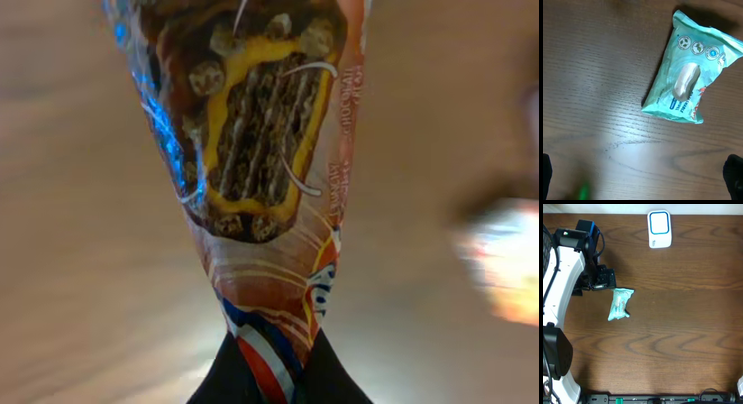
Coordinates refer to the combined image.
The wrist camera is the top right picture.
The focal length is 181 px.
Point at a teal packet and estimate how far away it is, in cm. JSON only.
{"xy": [694, 72], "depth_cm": 18.9}
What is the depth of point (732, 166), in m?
0.088
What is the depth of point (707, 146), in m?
0.293
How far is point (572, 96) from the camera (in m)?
0.241
